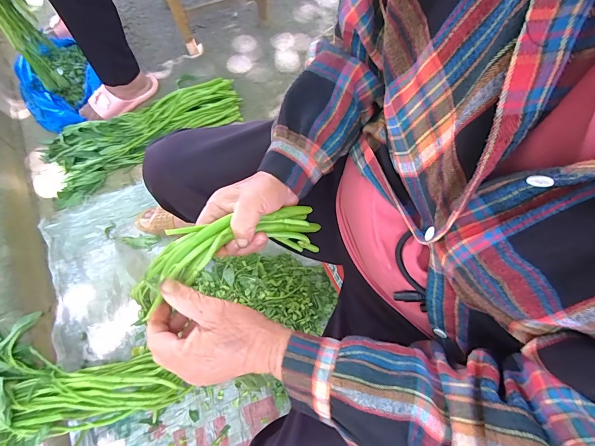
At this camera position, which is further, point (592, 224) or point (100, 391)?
point (100, 391)

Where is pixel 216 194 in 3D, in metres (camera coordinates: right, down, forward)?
(-0.082, -0.029, 0.348)

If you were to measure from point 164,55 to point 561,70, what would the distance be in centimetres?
119.5

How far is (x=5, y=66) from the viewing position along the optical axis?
1093 millimetres

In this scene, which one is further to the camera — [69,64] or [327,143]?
[69,64]

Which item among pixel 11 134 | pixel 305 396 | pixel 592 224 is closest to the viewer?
pixel 592 224

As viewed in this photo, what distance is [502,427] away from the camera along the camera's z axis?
22.4 cm

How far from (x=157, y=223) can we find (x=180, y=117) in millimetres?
323

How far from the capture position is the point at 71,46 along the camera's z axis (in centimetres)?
108.4

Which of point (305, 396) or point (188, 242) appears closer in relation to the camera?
point (305, 396)

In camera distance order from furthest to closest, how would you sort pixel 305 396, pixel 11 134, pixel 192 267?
1. pixel 11 134
2. pixel 192 267
3. pixel 305 396

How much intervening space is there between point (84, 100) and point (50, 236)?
420 millimetres

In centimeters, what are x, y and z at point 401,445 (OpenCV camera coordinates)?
(7.8, 16.6, 25.5)

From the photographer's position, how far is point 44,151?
0.98 m

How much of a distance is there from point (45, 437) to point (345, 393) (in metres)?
0.66

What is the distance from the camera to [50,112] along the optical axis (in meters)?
0.96

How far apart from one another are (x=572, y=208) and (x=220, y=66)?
3.597ft

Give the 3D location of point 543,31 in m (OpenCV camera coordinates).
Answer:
(0.118, -0.092, 0.164)

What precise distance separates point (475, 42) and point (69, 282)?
94.6cm

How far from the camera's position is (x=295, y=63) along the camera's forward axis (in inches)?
43.29

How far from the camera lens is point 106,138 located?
0.94 m

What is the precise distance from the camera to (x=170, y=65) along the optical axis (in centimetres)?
109.3

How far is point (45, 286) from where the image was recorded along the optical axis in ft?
2.72
